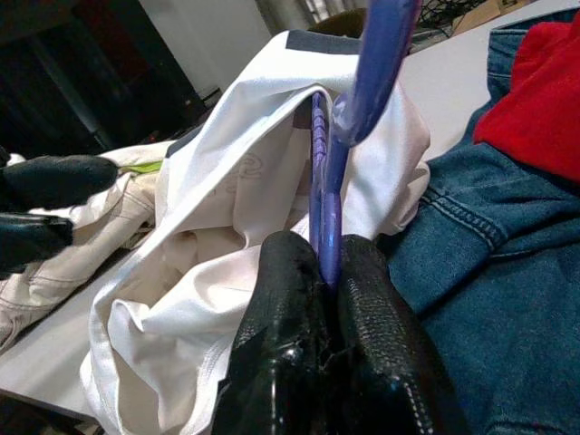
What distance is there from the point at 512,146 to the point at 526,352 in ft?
0.416

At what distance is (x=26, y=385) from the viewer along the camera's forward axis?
0.403 meters

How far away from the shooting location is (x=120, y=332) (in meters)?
0.199

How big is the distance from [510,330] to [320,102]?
0.146 metres

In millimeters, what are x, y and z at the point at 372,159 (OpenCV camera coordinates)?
(46, -31, 202)

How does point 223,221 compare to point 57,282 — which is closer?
point 223,221

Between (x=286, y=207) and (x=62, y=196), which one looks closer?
(x=62, y=196)

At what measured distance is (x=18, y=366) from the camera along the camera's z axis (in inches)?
18.02

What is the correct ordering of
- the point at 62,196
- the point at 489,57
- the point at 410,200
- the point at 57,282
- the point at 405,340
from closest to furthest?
the point at 405,340 < the point at 62,196 < the point at 410,200 < the point at 489,57 < the point at 57,282

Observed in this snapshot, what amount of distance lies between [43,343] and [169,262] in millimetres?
381

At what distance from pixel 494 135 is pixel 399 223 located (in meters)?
0.094

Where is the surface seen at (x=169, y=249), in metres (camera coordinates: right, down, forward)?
(-0.072, 0.020, 0.217)

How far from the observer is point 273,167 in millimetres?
206

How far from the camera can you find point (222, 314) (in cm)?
19.7

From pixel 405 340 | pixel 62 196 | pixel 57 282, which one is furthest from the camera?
pixel 57 282

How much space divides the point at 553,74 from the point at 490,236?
0.105m

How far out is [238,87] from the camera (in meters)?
0.190

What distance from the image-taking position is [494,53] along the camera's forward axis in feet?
1.060

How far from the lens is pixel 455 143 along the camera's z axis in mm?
358

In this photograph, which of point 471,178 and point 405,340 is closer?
point 405,340

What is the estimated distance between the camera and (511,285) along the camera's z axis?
19.5cm

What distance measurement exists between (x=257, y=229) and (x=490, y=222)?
13.6cm

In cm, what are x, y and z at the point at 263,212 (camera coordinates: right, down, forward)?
(-1.6, -0.2, 22.1)
